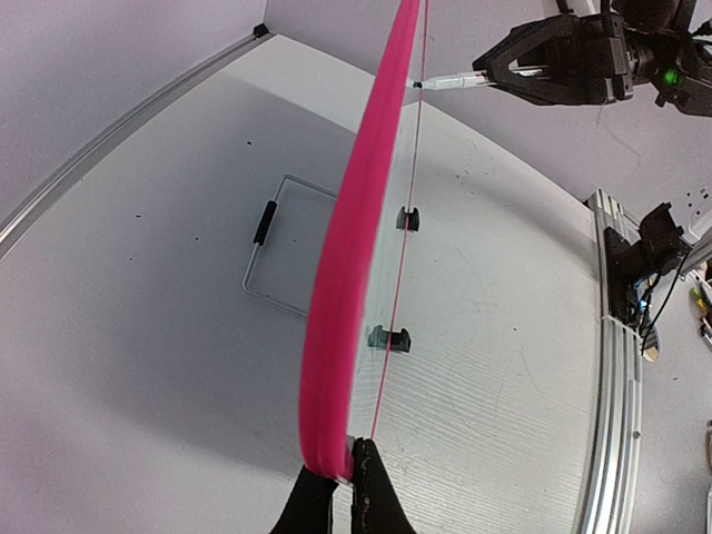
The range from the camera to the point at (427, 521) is 286 millimeters.
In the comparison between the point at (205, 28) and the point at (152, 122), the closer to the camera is the point at (152, 122).
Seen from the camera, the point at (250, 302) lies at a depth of 352 millimeters.
